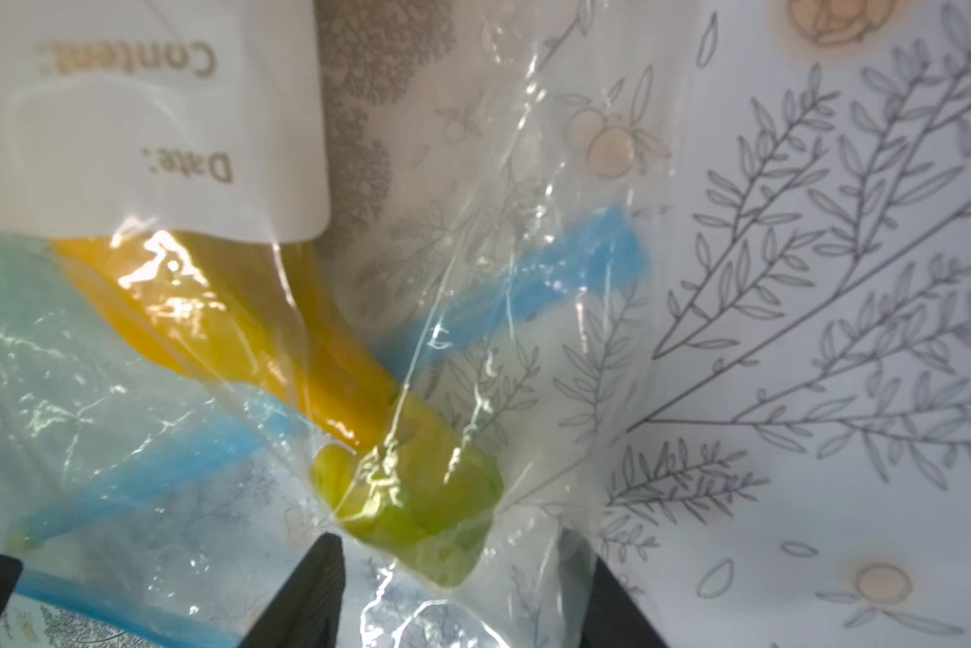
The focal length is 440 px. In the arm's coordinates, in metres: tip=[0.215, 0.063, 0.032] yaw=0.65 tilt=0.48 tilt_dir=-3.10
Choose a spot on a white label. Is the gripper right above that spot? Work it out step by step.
White label: at (64, 71)
Going straight down, the gripper lands at: (474, 505)
Offset right in the picture ≈ -0.042 m
Offset up in the picture ≈ 0.086 m
Picture right, in the arm's axes = (cos(yaw), sin(yaw)) = (cos(0.65), sin(0.65)) = (0.796, 0.605)
Picture up, in the arm's axes = (-sin(yaw), cos(yaw)) = (-0.605, 0.796)
Move = offset right × picture right + offset up × picture up = -0.042 × (0.796, 0.605) + 0.086 × (-0.605, 0.796) = (-0.085, 0.043) m
Target = tip + move = (0.215, 0.063) + (-0.085, 0.043) = (0.130, 0.106) m
Length of the move = √((-0.085)² + 0.043²) = 0.095 m
Lined up (within 0.02 m)? 0.095 ≥ 0.02, so no
